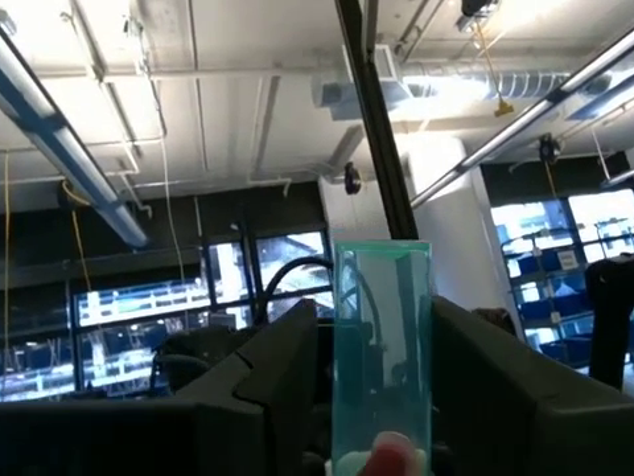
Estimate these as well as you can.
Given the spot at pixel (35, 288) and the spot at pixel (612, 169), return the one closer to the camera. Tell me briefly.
That would be the spot at pixel (35, 288).

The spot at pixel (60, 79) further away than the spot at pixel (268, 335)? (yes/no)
Yes.

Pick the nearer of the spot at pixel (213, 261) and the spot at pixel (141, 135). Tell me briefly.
The nearer one is the spot at pixel (141, 135).

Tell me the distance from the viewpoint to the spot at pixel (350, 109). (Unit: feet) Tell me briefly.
That's 10.9 feet.

